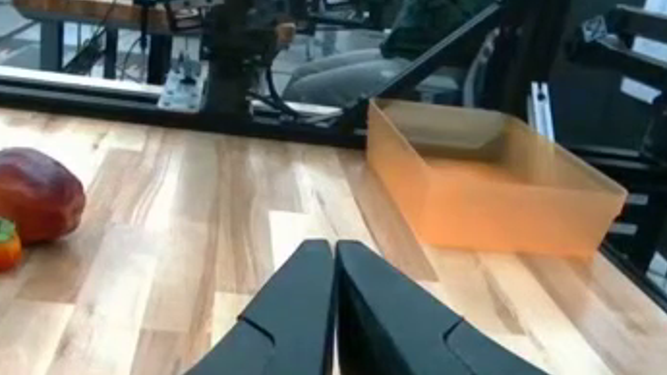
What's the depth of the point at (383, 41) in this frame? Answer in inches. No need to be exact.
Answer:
About 82 inches.
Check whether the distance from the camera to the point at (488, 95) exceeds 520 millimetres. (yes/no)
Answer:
Yes.
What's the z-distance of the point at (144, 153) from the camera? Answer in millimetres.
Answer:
About 644 millimetres from the camera.
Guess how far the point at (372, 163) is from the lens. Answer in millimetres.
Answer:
733 millimetres, roughly.
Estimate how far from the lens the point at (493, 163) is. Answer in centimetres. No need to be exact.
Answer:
Maybe 81 centimetres.
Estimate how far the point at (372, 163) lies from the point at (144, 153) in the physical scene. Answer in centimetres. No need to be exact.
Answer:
That's roughly 26 centimetres.
